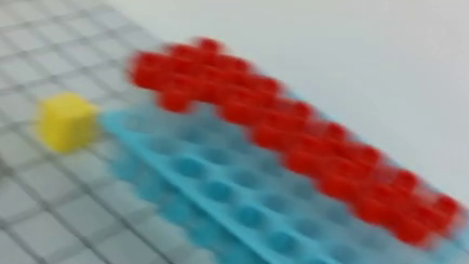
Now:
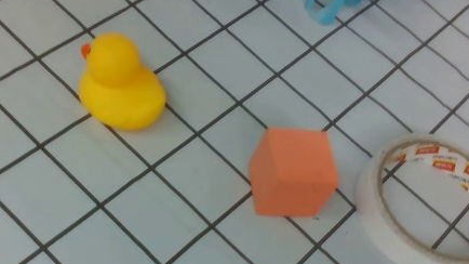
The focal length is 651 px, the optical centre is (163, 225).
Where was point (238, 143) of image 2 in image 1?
out of view
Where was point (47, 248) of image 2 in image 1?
out of view
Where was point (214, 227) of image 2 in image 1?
out of view
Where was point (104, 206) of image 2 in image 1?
out of view
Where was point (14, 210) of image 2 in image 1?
out of view
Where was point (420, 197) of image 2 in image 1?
out of view
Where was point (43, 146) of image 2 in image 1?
out of view
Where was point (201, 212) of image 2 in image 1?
out of view
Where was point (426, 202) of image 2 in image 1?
out of view
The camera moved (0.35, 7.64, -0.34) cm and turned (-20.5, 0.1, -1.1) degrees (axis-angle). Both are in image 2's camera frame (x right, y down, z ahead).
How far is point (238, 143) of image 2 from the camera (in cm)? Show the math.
Same point in image 1: out of view, so can't triangulate
Estimated depth ≈ 40.1 cm
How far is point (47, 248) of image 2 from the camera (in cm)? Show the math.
Same point in image 1: out of view, so can't triangulate
Estimated depth ≈ 33.8 cm
